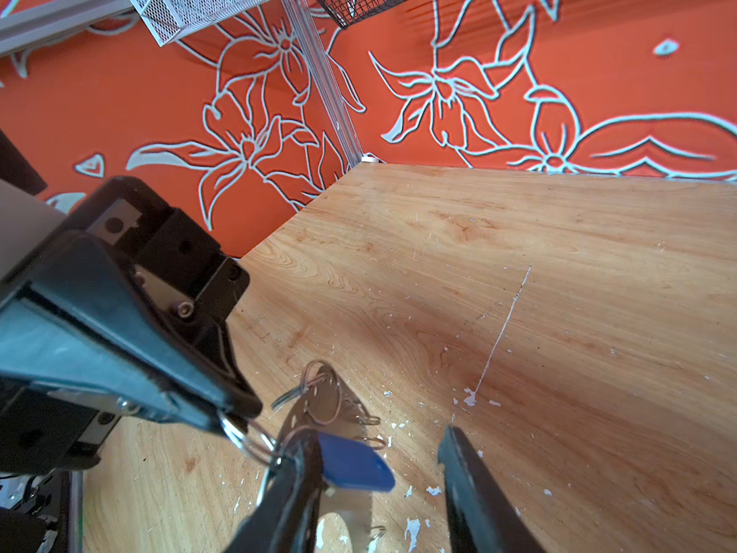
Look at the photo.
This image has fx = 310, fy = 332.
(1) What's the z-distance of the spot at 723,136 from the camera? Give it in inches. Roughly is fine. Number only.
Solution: 13
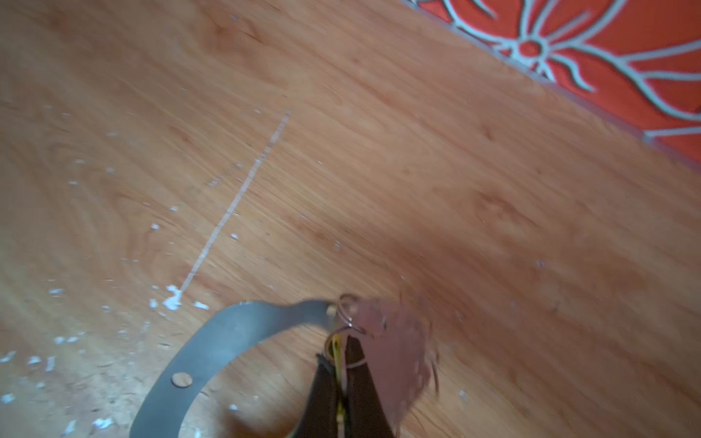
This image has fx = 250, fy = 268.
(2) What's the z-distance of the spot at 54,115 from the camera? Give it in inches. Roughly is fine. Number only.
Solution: 9
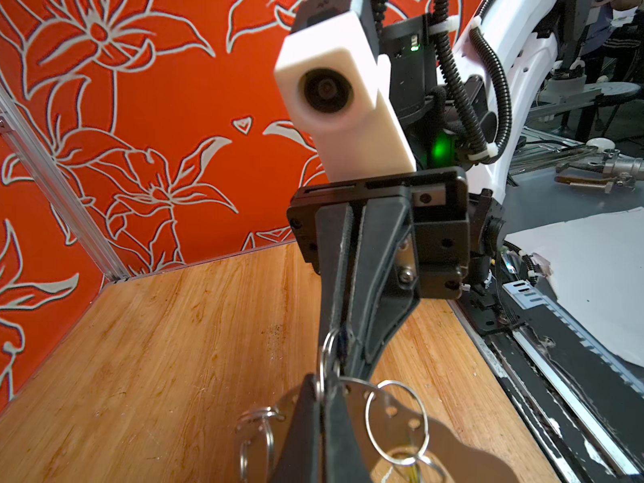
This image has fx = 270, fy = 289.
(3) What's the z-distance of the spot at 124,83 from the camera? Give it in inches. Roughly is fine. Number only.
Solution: 21
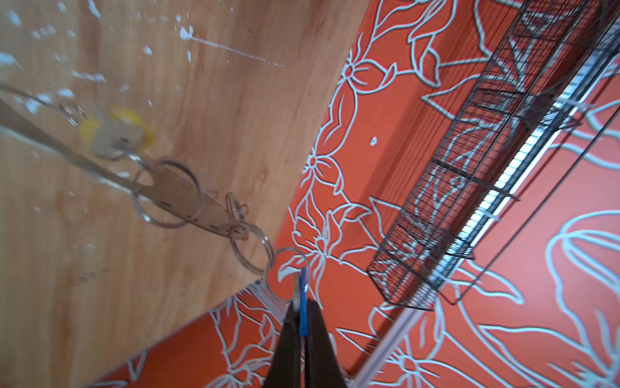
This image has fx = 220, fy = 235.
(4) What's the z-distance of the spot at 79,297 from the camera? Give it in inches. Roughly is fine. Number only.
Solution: 11
